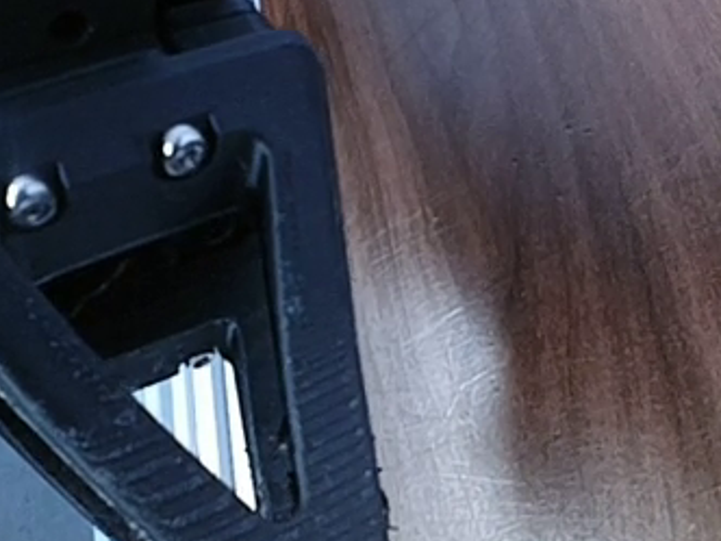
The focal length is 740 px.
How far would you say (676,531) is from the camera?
20.0 centimetres

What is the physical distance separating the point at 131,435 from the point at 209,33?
0.059 metres

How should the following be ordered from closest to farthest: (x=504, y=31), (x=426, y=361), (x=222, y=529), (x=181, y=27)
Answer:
(x=222, y=529) < (x=181, y=27) < (x=426, y=361) < (x=504, y=31)

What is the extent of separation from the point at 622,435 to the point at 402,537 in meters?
0.083

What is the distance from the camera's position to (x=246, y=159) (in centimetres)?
9.9

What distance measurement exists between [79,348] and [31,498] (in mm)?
323

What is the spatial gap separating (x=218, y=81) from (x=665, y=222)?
179mm

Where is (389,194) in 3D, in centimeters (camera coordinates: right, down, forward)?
(1.2, -3.0, 29.1)

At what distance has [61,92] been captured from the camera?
87 mm

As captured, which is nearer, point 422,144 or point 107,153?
point 107,153

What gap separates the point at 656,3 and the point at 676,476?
0.167 m

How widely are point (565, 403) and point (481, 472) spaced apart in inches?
1.43

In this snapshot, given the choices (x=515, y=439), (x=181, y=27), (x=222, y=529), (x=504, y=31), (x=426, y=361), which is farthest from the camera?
(x=504, y=31)

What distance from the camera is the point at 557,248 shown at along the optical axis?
9.73 inches

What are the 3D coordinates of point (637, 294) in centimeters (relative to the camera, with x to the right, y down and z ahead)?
(9.0, 0.9, 22.8)

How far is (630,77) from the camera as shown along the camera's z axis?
0.248m

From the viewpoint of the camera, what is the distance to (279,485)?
8.7cm

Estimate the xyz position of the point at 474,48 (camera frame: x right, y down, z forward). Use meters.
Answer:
(0.047, -0.089, 0.288)

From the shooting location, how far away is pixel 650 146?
0.238m

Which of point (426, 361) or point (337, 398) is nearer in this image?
point (337, 398)

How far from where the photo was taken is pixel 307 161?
98 millimetres

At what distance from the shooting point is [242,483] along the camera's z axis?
0.281 metres
